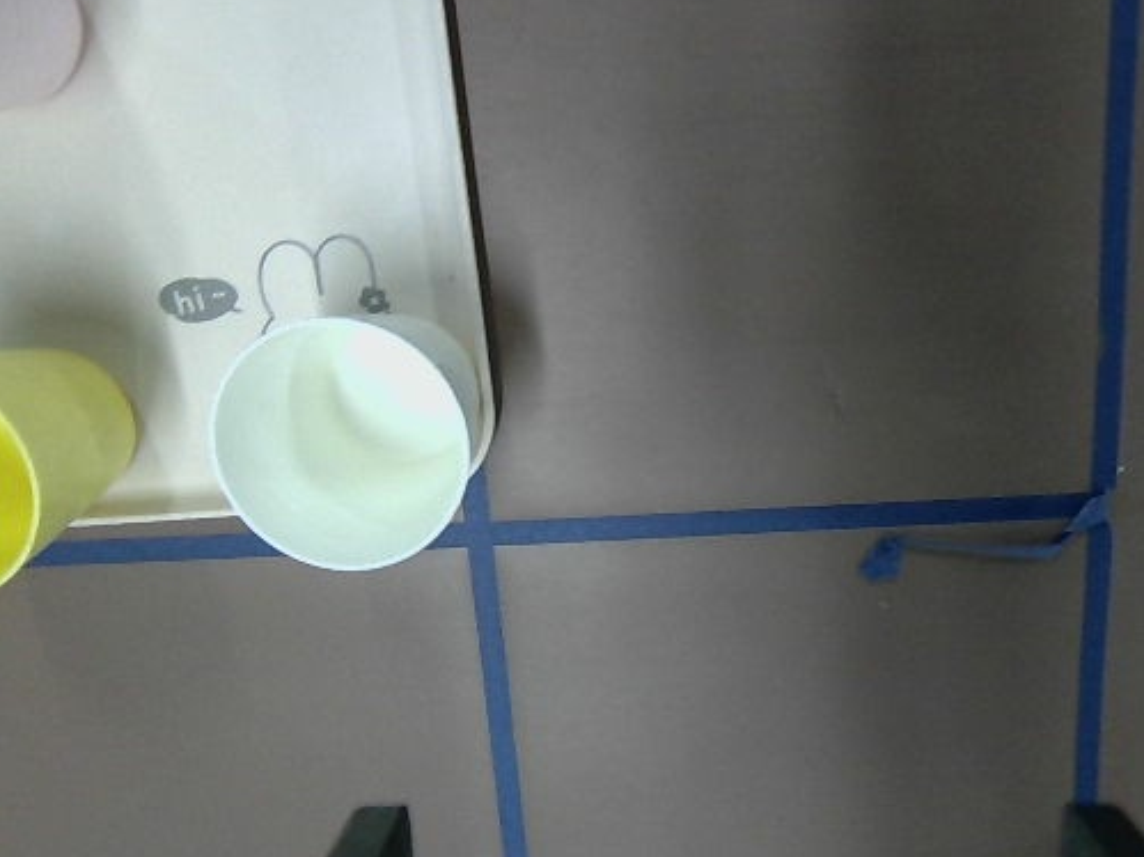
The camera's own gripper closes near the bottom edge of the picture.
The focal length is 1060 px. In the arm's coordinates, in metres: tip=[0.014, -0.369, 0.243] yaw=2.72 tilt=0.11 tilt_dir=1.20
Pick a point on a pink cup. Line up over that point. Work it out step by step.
Pink cup: at (3, 21)
Going straight down, the gripper lands at: (697, 451)
Offset right in the picture ~ -0.198 m
Offset up in the picture ~ 0.146 m
Picture right, in the arm's axes = (cos(yaw), sin(yaw)) = (cos(2.72), sin(2.72)) = (-0.912, 0.409)
Picture up, in the arm's axes = (-sin(yaw), cos(yaw)) = (-0.409, -0.912)
Move = offset right * picture right + offset up * picture up = -0.198 * (-0.912, 0.409) + 0.146 * (-0.409, -0.912) = (0.121, -0.214) m
Goal = tip + move = (0.014, -0.369) + (0.121, -0.214) = (0.135, -0.583) m
Length of the move = sqrt(0.121**2 + (-0.214)**2) = 0.246 m
Already lined up (within 0.02 m)? 0.246 >= 0.02, so no
